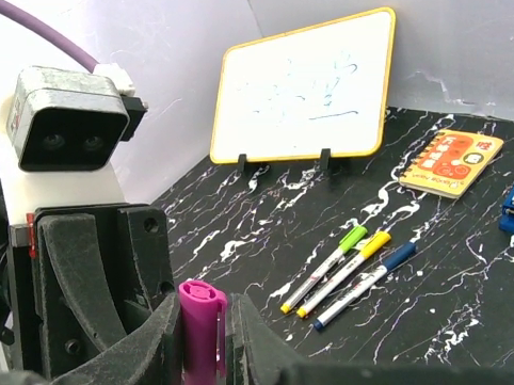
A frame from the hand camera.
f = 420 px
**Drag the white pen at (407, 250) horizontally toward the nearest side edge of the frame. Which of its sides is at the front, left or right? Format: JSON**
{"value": "right"}

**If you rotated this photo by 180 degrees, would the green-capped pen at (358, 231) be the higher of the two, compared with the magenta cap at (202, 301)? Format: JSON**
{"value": "no"}

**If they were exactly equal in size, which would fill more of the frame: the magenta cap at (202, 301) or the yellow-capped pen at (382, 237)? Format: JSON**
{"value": "the magenta cap"}

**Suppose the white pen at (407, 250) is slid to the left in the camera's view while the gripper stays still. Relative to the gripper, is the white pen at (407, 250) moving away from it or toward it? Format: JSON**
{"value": "toward it"}

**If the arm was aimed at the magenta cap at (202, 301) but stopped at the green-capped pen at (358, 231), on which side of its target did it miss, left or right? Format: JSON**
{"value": "right"}

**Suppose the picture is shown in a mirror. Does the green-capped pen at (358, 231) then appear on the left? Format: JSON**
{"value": "yes"}

